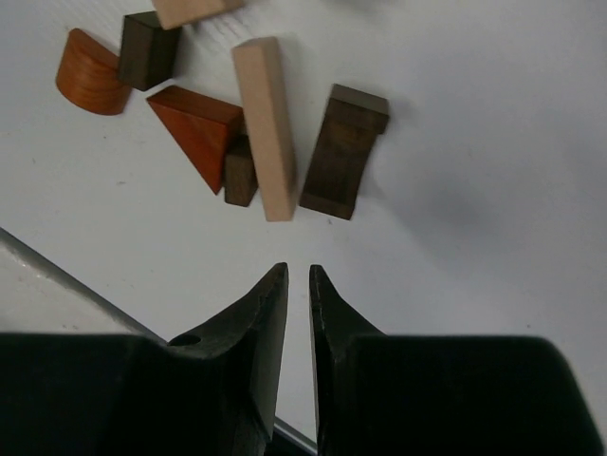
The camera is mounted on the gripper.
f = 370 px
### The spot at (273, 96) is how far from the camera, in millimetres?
172 mm.

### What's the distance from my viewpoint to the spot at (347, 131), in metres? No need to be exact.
0.18 m.

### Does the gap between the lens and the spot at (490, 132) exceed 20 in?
No.

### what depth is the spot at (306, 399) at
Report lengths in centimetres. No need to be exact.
35 cm.

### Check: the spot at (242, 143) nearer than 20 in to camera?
Yes.

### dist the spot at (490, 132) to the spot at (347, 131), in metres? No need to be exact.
0.08 m.

